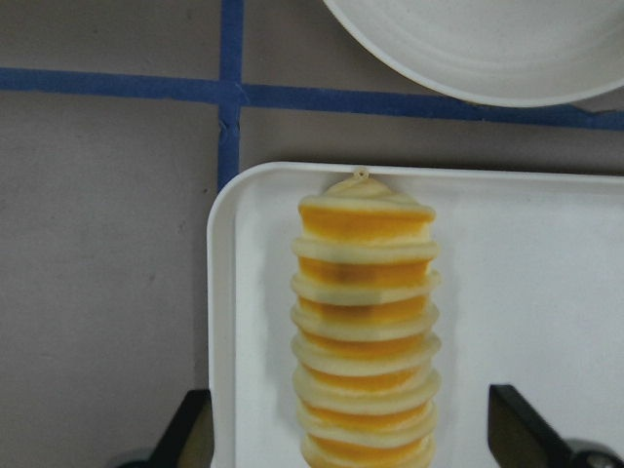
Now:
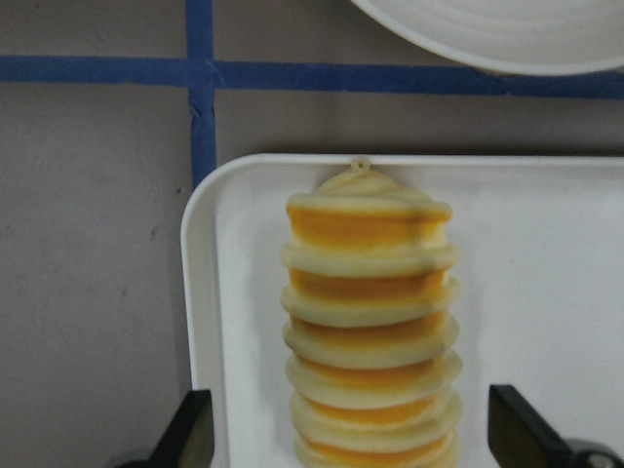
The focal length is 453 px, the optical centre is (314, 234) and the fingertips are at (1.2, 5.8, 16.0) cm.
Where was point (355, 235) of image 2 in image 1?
[356, 229]
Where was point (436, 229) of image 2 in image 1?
[422, 227]
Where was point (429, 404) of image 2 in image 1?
[412, 375]
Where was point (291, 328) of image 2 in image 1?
[298, 307]
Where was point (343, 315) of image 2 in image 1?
[344, 295]
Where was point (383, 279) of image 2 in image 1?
[378, 266]
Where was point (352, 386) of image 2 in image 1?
[349, 357]
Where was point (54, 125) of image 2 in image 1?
[100, 131]
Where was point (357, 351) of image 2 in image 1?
[354, 326]
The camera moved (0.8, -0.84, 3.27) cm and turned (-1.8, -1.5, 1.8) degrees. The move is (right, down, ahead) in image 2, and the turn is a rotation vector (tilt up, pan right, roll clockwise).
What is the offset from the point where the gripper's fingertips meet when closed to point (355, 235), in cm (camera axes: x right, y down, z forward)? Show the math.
Match in image 1: (356, 229)
Lens distortion: small
With the camera's turn undone = (356, 229) rotated by (1.8, 1.5, -1.8) degrees = (368, 213)
Parallax in y = 213 − 235 = -22 px
Pixels from centre = 213 − 234 = -21 px
Depth = (focal length × move down − pixels from centre × move ahead) ÷ parallax = (453 × (-0.84) − (-21) × 3.27) ÷ (-22) = (-380.52 − (-68.67)) ÷ (-22) = -311.85 ÷ (-22) = 14.2 cm
Right of the camera = (x − centre x) × depth ÷ focal length = (355 − 314) × 14.2 ÷ 453 = 1.3 cm
Down from the camera = (y − centre y) × depth ÷ focal length = (235 − 234) × 14.2 ÷ 453 = 0.0 cm
From the fingertips = (right, down, depth) − fingertips = (1.3, 0.0, 14.2) − (1.2, 5.8, 16.0) = (0.1, -5.8, -1.8) cm
Is that point where the fingertips would close? no
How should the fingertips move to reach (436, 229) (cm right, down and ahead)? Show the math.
Match in image 1: (422, 227)
Lens distortion: small
With the camera's turn undone = (422, 227) rotated by (1.8, 1.5, -1.8) degrees = (434, 209)
Parallax in y = 209 − 229 = -20 px
Pixels from centre = 209 − 234 = -25 px
Depth = (focal length × move down − pixels from centre × move ahead) ÷ parallax = (453 × (-0.84) − (-25) × 3.27) ÷ (-20) = (-380.52 − (-81.75)) ÷ (-20) = -298.77 ÷ (-20) = 14.9 cm
Right of the camera = (x − centre x) × depth ÷ focal length = (436 − 314) × 14.9 ÷ 453 = 4.0 cm
Down from the camera = (y − centre y) × depth ÷ focal length = (229 − 234) × 14.9 ÷ 453 = -0.2 cm
From the fingertips = (right, down, depth) − fingertips = (4.0, -0.2, 14.9) − (1.2, 5.8, 16.0) = (2.8, -6.0, -1.1) cm
Is that point where the fingertips would close? no
